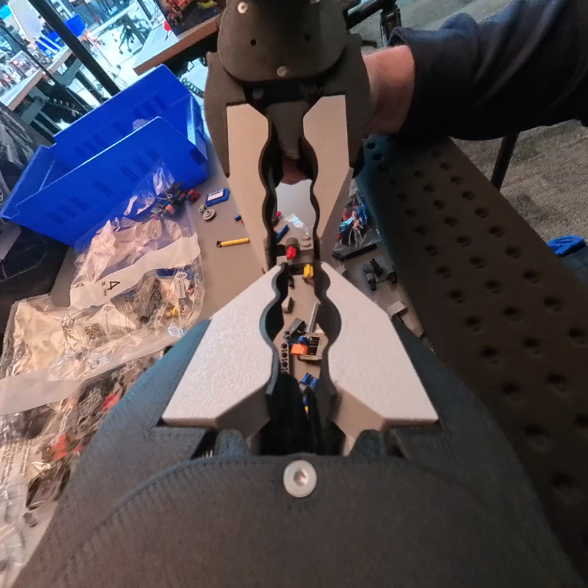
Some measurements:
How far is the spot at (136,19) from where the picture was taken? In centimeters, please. Roughly 410.0 cm.
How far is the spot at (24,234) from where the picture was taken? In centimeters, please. Roughly 43.9 cm.
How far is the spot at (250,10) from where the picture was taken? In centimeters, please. Roughly 14.9 cm.
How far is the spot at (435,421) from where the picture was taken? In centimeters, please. Roughly 6.2 cm.
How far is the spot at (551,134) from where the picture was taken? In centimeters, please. Roughly 103.0 cm.
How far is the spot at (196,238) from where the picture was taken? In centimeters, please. Roughly 34.8 cm.
